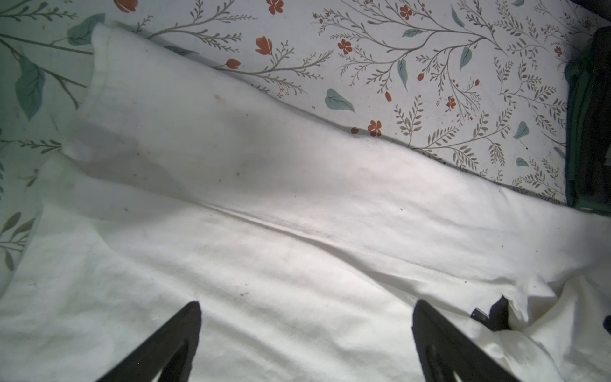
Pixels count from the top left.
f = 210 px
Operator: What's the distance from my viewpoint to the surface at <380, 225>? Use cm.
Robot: 20.9
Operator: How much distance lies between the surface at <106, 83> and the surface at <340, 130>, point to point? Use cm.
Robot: 18.5
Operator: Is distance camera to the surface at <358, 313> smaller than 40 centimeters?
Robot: Yep
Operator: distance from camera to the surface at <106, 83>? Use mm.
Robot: 157
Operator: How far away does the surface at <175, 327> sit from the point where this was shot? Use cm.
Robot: 7.8
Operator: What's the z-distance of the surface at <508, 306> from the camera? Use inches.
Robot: 9.9
